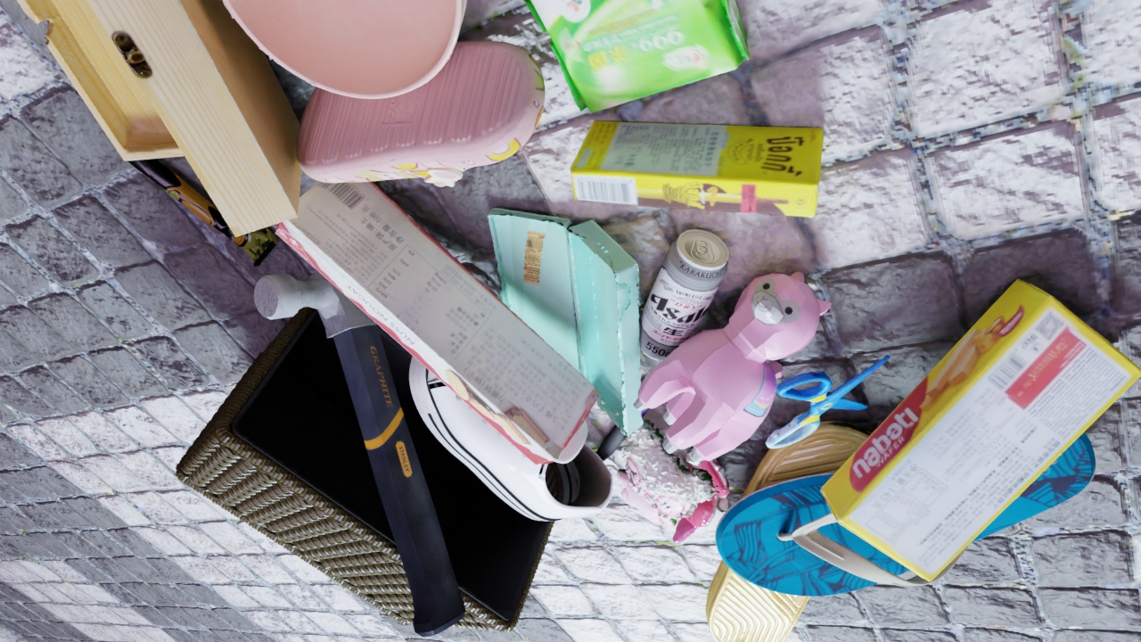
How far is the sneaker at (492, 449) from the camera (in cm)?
72.7
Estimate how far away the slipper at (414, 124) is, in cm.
53.9
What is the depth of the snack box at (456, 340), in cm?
63.4
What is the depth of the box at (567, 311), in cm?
65.7
